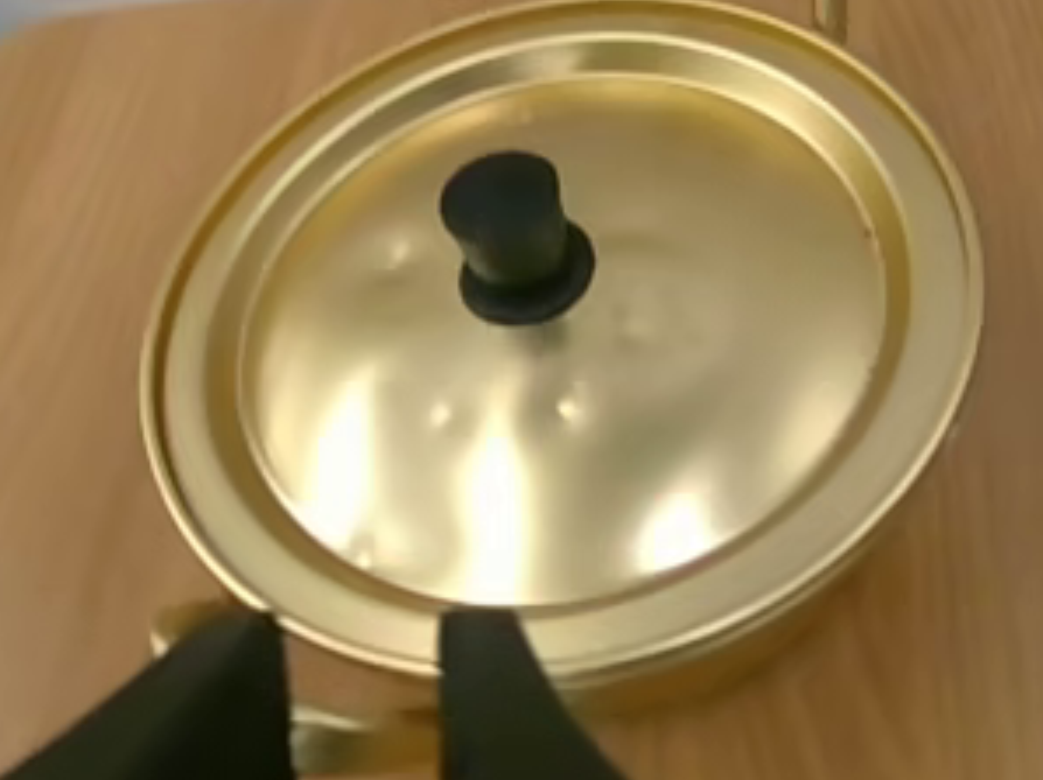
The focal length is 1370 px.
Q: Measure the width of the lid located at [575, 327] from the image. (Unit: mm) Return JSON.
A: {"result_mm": 163}
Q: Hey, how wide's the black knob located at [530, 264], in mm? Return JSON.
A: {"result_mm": 20}
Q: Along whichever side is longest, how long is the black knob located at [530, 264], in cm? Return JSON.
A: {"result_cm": 3.2}
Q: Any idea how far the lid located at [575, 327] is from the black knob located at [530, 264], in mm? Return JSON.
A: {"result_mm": 15}
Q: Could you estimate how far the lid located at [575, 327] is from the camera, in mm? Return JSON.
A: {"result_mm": 258}
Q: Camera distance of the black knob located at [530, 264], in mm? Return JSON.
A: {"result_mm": 254}
